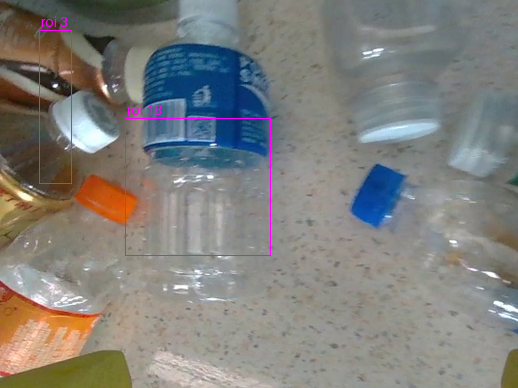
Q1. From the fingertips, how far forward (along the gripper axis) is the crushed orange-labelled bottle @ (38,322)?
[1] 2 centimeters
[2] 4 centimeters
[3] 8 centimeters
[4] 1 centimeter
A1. 3

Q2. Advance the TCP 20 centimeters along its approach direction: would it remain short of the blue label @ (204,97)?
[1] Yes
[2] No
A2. 2

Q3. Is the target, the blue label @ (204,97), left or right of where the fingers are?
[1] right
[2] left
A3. 2

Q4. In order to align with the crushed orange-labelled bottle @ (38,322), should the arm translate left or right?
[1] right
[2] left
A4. 2

